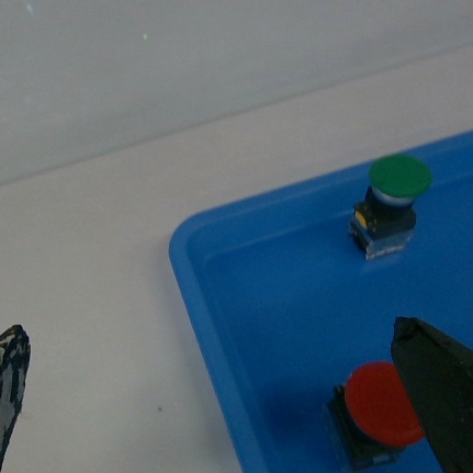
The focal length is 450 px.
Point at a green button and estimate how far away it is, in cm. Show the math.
Position in the image: (401, 176)
Edge pixels: (369, 176), (430, 176)
Apparent size = 430 - 369 = 61 px
Physical size: about 3.9 cm
Depth = focal length * physical size / apparent size = 450 * 3.9 / 61 = 28.8 cm
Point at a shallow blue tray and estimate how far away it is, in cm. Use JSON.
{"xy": [289, 305], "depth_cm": 32.8}
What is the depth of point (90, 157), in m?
0.492
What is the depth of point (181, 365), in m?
0.313
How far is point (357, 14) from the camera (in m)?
0.484
